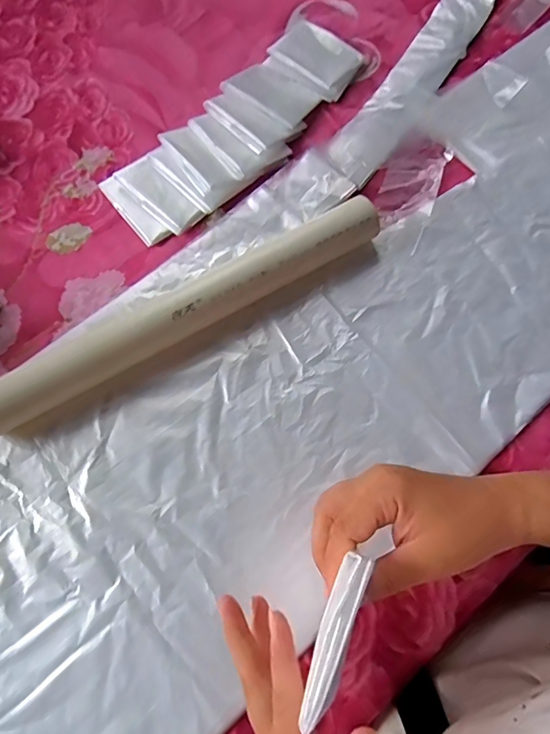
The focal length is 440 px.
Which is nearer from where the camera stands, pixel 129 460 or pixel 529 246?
pixel 129 460

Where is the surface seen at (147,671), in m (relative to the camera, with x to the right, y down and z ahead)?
(-0.087, 0.207, 0.303)

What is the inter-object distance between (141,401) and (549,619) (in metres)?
0.356

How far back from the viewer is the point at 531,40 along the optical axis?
45.7 centimetres

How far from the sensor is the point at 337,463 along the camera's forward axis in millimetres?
347

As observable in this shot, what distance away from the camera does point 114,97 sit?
460 millimetres

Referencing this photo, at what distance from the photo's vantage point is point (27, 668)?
11.93 inches

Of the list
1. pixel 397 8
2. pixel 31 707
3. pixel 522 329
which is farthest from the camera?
pixel 397 8

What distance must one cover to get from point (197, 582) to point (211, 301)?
0.688ft

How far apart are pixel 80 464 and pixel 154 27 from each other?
471 mm

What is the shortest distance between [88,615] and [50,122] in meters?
0.455

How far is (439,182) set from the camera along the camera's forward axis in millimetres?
421

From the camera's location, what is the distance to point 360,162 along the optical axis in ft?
1.341

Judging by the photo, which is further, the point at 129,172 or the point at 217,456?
the point at 129,172

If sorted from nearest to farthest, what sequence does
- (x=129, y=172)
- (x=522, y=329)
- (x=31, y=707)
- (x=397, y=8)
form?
(x=31, y=707) → (x=522, y=329) → (x=129, y=172) → (x=397, y=8)

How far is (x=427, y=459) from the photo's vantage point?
0.345m

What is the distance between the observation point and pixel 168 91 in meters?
0.460

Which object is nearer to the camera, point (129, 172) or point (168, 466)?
point (168, 466)

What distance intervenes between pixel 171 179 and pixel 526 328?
0.343 m

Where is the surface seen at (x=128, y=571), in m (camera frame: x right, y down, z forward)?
(-0.107, 0.149, 0.324)

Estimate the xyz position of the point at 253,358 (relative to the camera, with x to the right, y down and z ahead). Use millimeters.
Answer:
(-18, -7, 372)

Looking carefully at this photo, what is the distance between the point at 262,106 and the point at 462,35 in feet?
0.743

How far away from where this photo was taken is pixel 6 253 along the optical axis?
0.404m
